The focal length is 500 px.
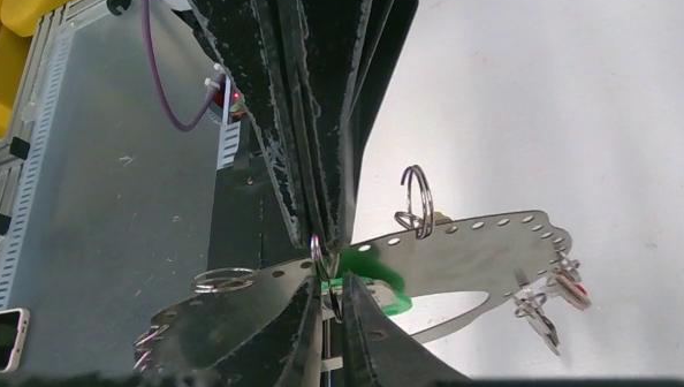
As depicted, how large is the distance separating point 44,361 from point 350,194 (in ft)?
1.912

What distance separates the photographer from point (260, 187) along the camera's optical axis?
0.514 meters

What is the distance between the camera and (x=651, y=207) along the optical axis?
1.137 ft

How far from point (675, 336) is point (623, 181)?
113mm

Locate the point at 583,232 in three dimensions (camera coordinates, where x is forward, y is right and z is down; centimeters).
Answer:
(36.0, 17.4, 2.8)

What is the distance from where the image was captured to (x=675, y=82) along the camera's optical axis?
0.374 meters

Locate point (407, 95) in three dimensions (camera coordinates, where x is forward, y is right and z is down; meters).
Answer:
(0.480, 0.062, -0.093)

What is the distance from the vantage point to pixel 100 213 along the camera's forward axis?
62.0 centimetres

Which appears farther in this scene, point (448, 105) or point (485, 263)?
point (448, 105)

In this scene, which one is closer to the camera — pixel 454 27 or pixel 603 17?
pixel 603 17

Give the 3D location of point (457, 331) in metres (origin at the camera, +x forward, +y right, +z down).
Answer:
(0.368, 0.087, 0.104)

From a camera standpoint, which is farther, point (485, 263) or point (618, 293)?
point (618, 293)

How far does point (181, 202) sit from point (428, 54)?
12.21 inches

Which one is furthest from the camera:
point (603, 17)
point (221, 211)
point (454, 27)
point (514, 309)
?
point (221, 211)

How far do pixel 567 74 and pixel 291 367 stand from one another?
40.9cm

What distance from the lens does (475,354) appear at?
357mm

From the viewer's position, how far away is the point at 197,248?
20.51 inches

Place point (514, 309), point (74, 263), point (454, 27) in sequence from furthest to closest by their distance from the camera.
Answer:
point (74, 263) → point (454, 27) → point (514, 309)

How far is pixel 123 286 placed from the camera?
550mm

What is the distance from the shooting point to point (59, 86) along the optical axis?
0.796 metres

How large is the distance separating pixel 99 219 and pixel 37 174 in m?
0.188

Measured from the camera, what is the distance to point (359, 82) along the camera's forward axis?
0.400 ft

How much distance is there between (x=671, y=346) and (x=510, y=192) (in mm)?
151
